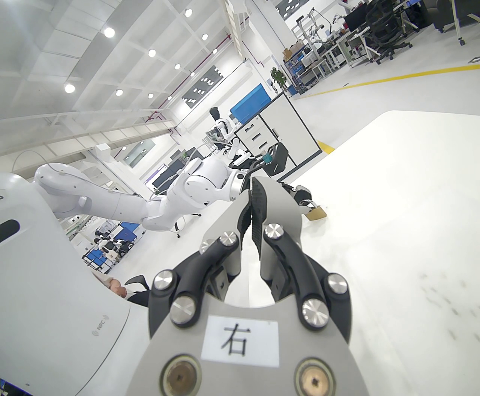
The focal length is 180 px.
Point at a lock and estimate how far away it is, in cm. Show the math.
Location: (315, 213)
Endpoints: (301, 200), (320, 218)
Span in pixels = √((320 - 301)² + (218 - 200)²) = 26 px
Real span ≈ 6.2 cm
Distance from the camera = focal length × real span / span in pixels = 180 × 6.2 / 26 = 42.9 cm
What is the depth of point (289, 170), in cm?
256.5
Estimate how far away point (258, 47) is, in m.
5.989
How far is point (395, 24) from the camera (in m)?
3.119
